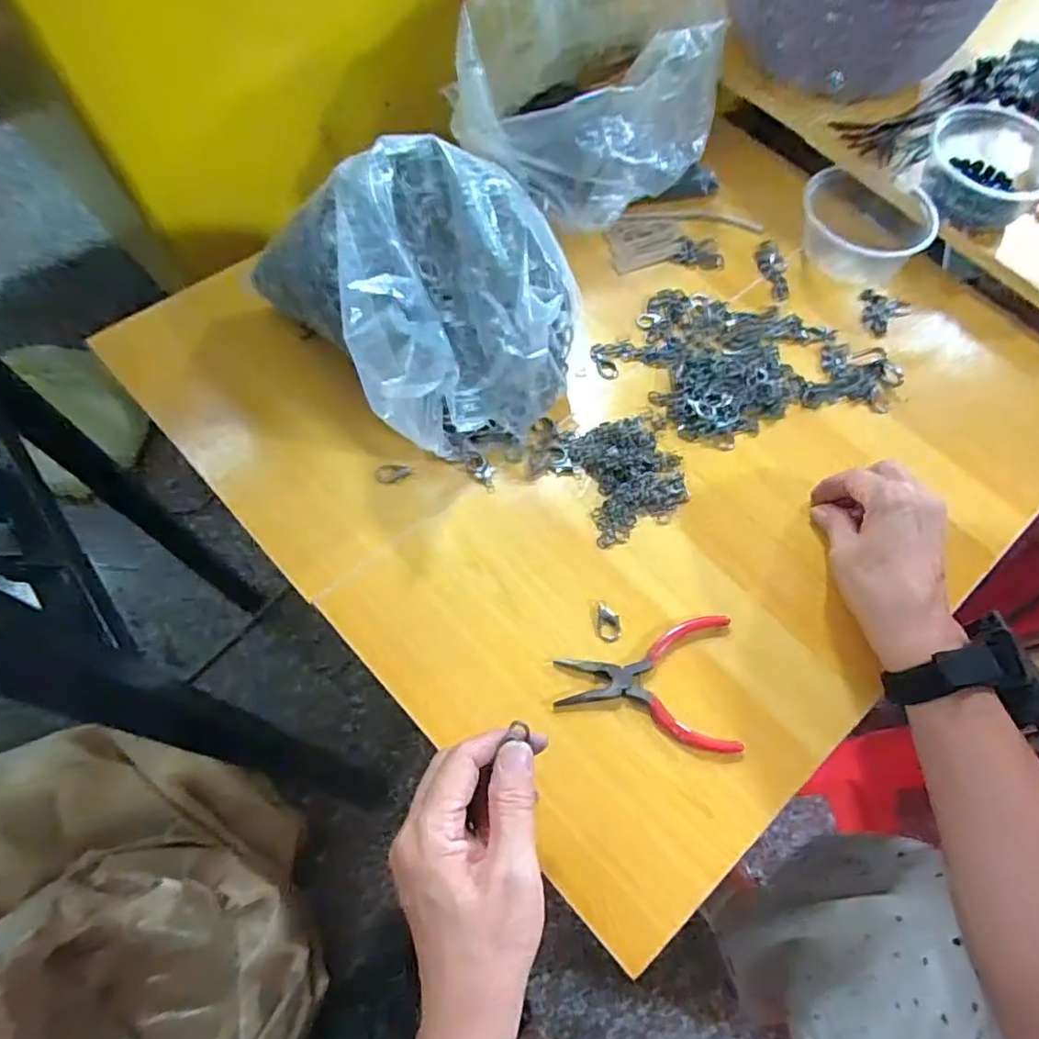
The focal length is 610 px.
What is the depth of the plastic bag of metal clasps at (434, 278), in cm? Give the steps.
Edges: (323, 182), (548, 416)
True span parallel to the image plane ≈ 22.3 cm
Span in pixels = √((548 - 323)² + (416 - 182)²) = 325 px
Depth = focal length × true span / span in pixels = 610 × 22.3 / 325 = 41.9 cm
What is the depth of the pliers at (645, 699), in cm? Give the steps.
Edges: (553, 662), (743, 750)
True span parallel to the image plane ≈ 13.1 cm
Span in pixels = √((743 - 553)² + (750 - 662)²) = 209 px
Depth = focal length × true span / span in pixels = 610 × 13.1 / 209 = 38.2 cm
